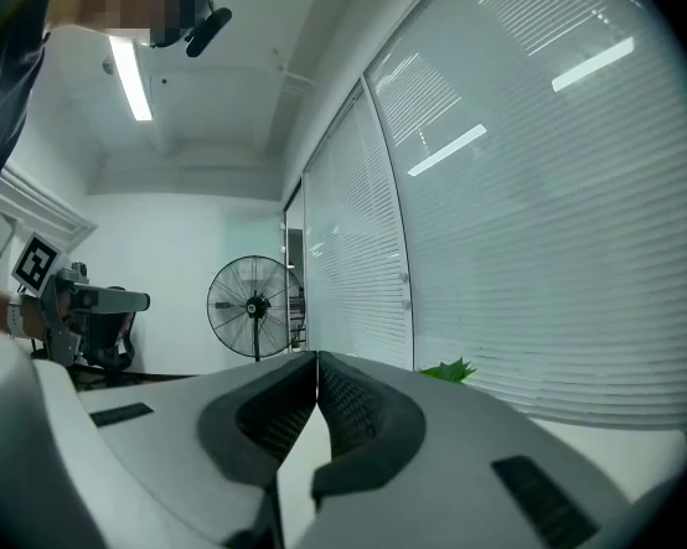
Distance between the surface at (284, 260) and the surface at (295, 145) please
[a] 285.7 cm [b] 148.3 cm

b

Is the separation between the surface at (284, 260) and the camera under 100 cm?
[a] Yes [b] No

b

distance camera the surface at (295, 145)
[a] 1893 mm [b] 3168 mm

a

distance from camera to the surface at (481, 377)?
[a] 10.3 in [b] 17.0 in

b

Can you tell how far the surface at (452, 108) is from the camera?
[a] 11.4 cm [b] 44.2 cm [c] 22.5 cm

b

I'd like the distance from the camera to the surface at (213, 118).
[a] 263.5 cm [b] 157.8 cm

b

